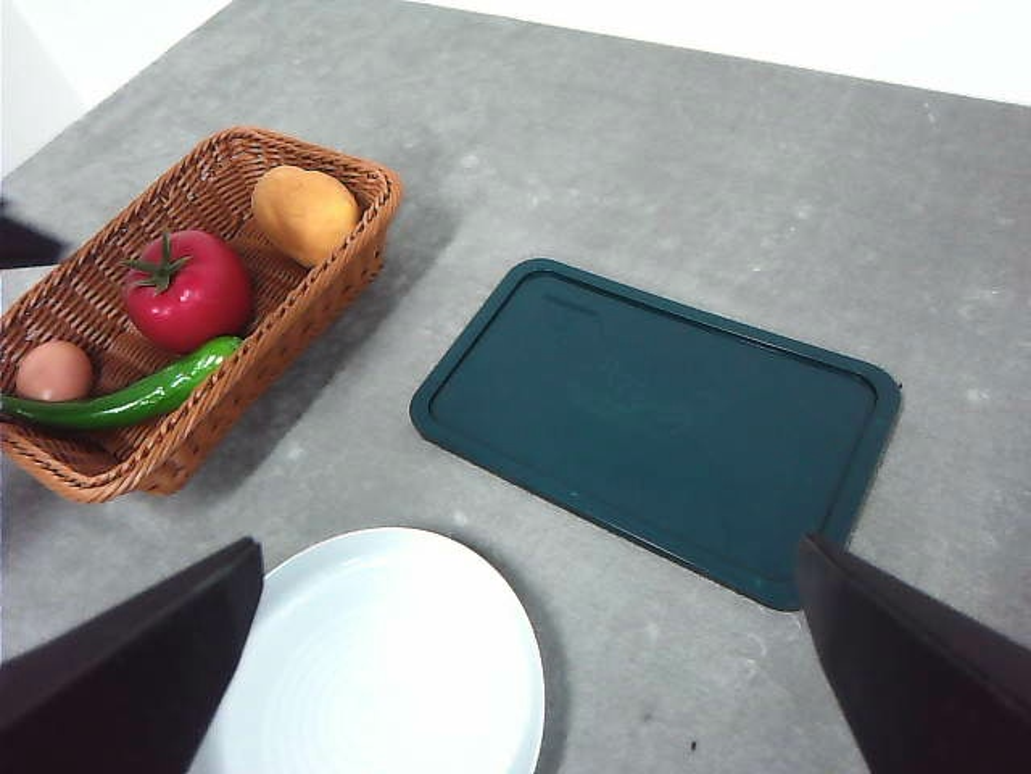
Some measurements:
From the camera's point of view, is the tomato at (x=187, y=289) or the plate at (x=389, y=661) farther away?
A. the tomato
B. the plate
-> A
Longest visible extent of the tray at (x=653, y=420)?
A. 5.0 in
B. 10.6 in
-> B
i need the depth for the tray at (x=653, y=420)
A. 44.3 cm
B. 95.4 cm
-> A
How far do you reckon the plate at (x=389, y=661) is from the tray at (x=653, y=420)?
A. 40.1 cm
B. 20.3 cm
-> B
